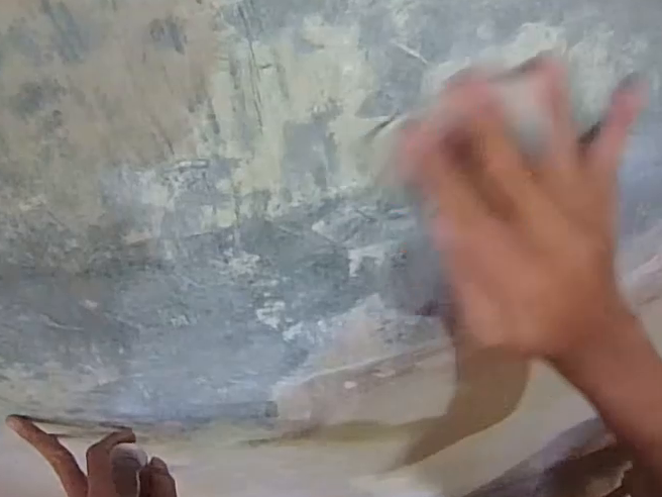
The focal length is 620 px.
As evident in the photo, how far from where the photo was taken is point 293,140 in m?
0.23

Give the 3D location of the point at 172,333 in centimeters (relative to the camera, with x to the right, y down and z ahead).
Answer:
(-9.0, 4.9, 34.3)

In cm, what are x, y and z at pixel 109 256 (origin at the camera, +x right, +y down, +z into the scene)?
(-9.9, 0.4, 26.7)

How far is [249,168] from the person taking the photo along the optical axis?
239 mm

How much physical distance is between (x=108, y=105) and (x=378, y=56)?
0.305 ft

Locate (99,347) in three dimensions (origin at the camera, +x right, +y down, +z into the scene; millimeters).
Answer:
(-134, 59, 342)

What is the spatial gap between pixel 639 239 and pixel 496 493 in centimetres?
124.2

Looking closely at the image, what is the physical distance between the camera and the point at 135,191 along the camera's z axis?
9.23 inches

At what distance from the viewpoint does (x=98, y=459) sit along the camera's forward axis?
1.388 feet

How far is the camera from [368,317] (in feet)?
1.26

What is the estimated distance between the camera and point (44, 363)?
344 mm

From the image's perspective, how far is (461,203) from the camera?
0.25 meters

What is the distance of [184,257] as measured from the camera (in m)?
0.28

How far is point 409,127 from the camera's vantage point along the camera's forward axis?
23.5 cm
